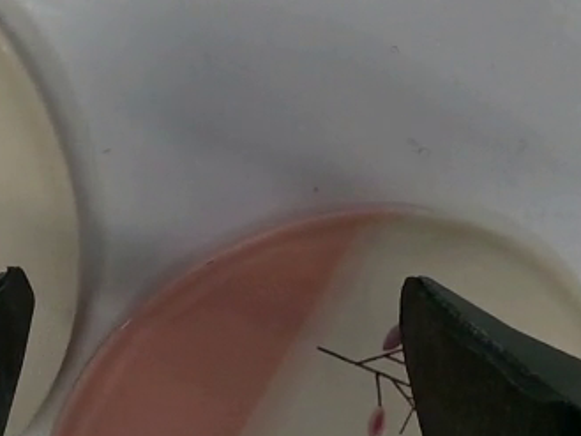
Comparing how far the spot at pixel [52, 269] and the spot at pixel [444, 315] are from the camera, the farther is the spot at pixel [52, 269].
From where the picture was taken, the spot at pixel [401, 59] is about 0.21 meters away.
From the lens, the spot at pixel [166, 180] is about 0.20 meters away.
From the viewpoint of this photo, the spot at pixel [470, 48] is 0.21 meters away.
